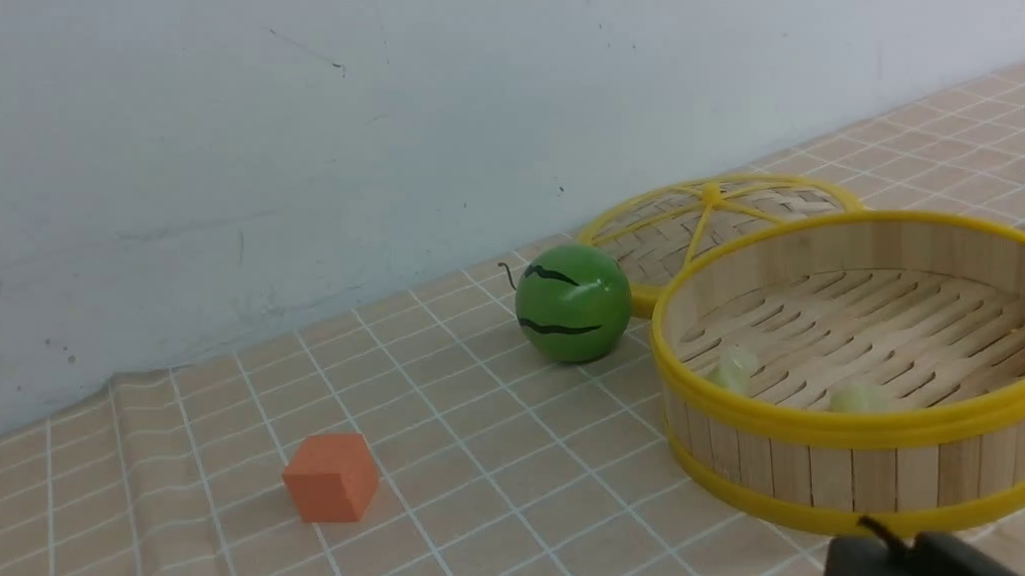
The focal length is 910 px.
- I'm wondering whether the orange cube is less wide than 100 millimeters.
- Yep.
- Compute the depth of the orange cube in camera coordinates. Tell me briefly.
- 487 millimeters, roughly.
